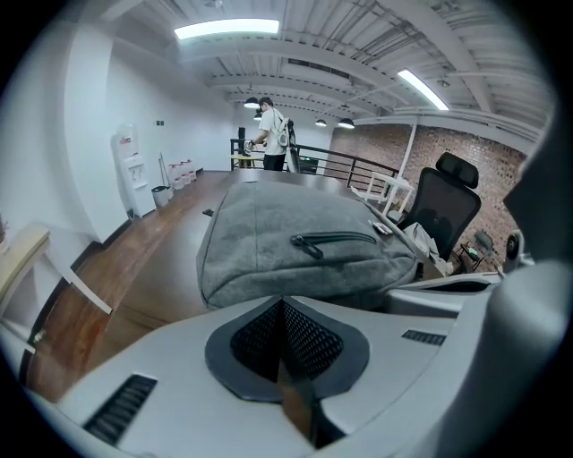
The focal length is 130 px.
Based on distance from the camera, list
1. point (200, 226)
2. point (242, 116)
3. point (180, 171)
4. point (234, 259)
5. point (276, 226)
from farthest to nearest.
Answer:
point (242, 116), point (180, 171), point (200, 226), point (276, 226), point (234, 259)

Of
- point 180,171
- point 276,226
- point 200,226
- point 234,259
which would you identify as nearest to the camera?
point 234,259

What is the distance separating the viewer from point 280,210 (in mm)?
204

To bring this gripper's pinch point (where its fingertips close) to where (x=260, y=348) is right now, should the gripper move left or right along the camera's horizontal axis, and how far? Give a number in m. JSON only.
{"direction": "left", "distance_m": 0.023}

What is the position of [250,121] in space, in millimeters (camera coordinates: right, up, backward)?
(-1272, 3961, -4187)

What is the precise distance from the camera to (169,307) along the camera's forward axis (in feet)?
0.503

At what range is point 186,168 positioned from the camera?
8.070 ft

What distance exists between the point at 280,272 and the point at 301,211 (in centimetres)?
10.2

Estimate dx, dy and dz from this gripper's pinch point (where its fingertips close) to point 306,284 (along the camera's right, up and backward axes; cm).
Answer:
(1.6, -0.8, -2.7)

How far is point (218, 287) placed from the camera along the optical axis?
12.5 cm

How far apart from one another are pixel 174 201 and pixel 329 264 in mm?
2650

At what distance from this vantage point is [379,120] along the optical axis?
10.387ft

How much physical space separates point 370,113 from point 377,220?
576.4 cm

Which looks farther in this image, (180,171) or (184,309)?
(180,171)

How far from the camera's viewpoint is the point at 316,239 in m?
0.169

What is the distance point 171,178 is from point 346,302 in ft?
10.227

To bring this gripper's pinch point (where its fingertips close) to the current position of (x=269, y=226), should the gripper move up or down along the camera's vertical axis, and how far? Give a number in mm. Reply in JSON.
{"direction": "up", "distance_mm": 54}

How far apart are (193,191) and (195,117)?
2.011 meters

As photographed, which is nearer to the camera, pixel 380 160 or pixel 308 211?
pixel 308 211

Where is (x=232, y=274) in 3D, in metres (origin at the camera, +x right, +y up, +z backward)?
(-0.055, -0.050, -0.132)

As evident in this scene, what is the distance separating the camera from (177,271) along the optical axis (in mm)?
208

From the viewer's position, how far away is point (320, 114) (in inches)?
170.86

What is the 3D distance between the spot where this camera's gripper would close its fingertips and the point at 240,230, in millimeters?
110

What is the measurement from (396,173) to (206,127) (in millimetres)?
5428

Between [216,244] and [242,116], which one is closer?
[216,244]

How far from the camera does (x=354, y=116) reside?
13.366 ft

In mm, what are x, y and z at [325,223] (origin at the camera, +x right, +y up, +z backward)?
(60, 6, -191)
